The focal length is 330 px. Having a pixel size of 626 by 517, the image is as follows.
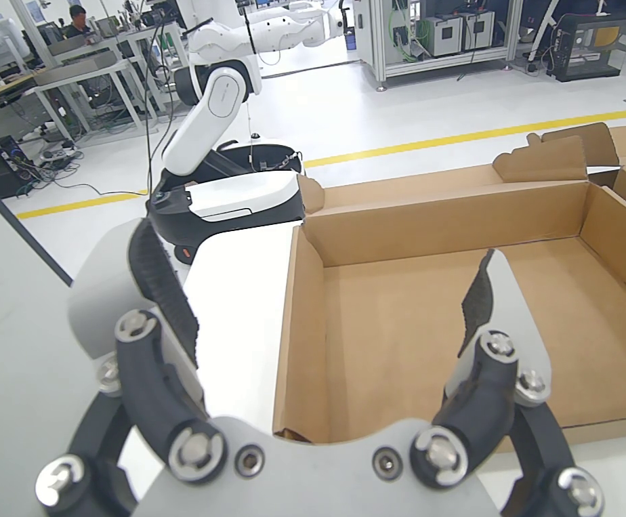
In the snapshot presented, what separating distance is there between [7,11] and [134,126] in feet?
8.30

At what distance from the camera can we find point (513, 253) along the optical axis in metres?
0.35

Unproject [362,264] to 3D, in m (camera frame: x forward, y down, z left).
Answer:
(0.380, 0.007, -0.058)

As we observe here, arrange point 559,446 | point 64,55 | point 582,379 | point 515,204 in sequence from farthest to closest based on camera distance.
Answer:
point 64,55
point 515,204
point 582,379
point 559,446

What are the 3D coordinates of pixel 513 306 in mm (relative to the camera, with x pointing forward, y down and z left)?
(96, 15, -61)

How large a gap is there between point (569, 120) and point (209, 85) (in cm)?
219.4

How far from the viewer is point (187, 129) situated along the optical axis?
1248mm

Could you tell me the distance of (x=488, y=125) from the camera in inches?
80.76

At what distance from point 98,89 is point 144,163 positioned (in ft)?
6.25

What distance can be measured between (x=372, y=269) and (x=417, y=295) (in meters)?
0.06

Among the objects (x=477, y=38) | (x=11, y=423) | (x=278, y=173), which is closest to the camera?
(x=11, y=423)

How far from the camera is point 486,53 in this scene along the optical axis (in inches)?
103.30

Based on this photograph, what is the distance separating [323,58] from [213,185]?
10.928 ft

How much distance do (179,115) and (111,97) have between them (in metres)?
1.17

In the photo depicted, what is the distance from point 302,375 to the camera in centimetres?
24.0

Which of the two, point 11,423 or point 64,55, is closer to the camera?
point 11,423

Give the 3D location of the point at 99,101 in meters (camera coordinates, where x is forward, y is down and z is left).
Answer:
(3.683, -1.877, 2.570)

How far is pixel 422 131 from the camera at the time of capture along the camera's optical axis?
2.15 meters

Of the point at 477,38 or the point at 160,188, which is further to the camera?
the point at 477,38

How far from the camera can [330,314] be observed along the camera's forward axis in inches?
13.17

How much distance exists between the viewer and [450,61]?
8.735ft

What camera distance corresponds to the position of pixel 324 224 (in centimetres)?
36.4

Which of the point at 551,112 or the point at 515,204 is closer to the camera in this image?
the point at 515,204
